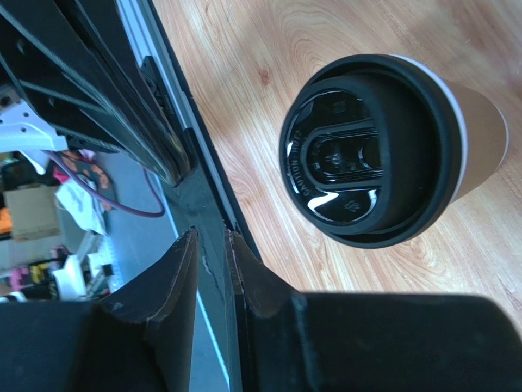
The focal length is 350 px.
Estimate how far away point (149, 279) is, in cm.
9.0
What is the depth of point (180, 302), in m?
0.085
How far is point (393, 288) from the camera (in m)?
0.262
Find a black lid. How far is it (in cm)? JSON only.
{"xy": [361, 150], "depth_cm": 14.8}
